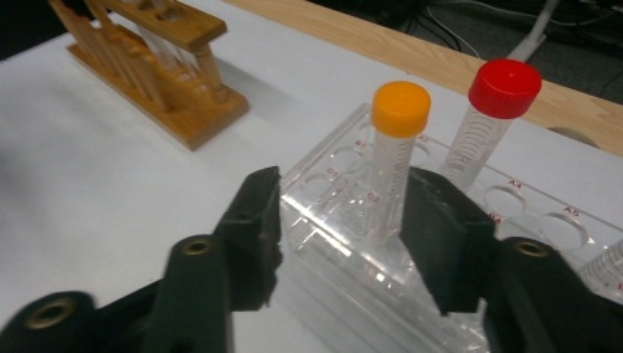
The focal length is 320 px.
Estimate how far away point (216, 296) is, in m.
0.055
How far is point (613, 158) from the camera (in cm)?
24.2
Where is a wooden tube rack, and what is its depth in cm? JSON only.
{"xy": [175, 74], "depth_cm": 31.8}
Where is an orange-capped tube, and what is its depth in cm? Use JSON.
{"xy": [401, 102], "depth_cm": 11.4}
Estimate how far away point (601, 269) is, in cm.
12.3
